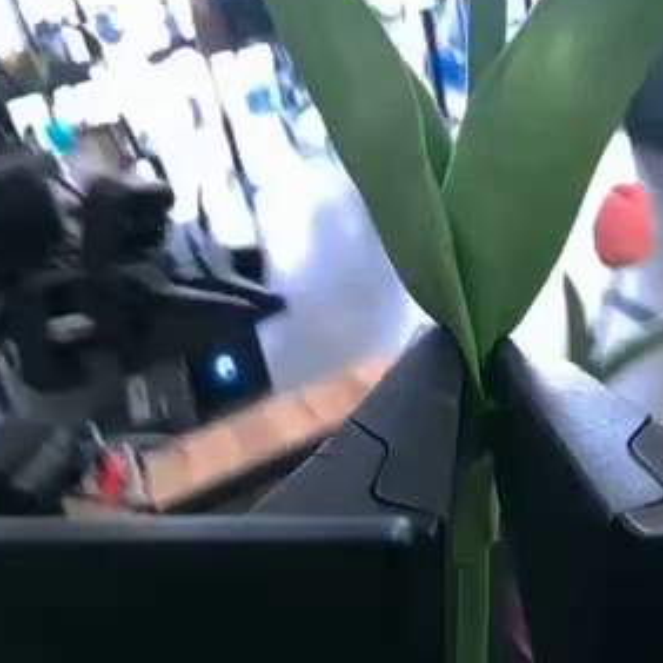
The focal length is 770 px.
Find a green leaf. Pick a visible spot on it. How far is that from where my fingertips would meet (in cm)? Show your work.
Where the fingertips would meet: at (487, 364), depth ≈ 10.9 cm
Green leaf: at (563, 78), depth ≈ 10.2 cm
Ahead = object depth - fingertip depth = 10.2 - 10.9 = -0.7 cm
Right of the fingertips ≈ 0.9 cm
Down from the fingertips ≈ -3.9 cm
Total distance = sqrt(ahead^2 + right^2 + down^2) = sqrt((-0.7)^2 + 0.9^2 + (-3.9)^2) = 4.1 cm
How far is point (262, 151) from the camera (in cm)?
436.9
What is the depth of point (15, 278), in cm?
48.7
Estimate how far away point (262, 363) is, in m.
2.302
